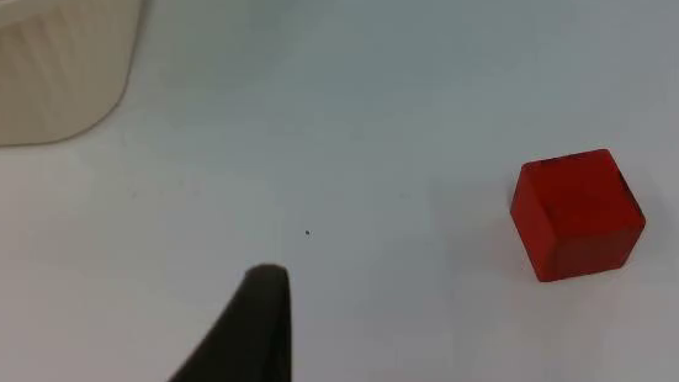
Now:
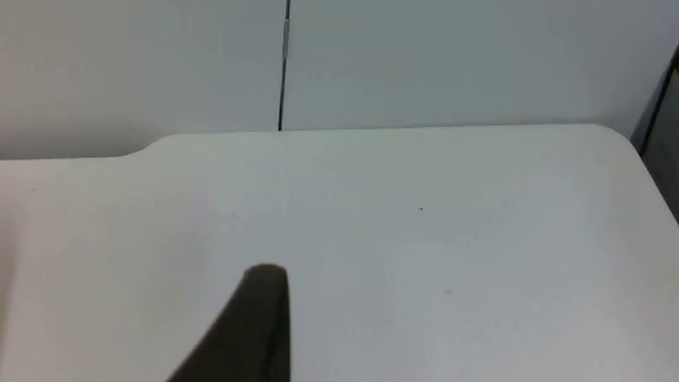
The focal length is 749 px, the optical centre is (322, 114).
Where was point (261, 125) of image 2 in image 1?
out of view
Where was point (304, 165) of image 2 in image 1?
out of view
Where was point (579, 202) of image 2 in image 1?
out of view
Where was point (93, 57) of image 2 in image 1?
out of view
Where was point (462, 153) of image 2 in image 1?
out of view
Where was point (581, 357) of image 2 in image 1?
out of view
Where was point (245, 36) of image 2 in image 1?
out of view
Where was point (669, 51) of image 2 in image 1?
out of view
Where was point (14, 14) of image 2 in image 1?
out of view
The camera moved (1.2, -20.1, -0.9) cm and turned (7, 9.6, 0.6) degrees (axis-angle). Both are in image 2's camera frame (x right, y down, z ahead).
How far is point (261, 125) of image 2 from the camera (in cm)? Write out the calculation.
Match in image 1: out of view, so can't triangulate
Estimated depth ≈ 76.3 cm
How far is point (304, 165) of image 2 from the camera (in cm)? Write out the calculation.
Match in image 1: out of view, so can't triangulate
Estimated depth ≈ 73.8 cm
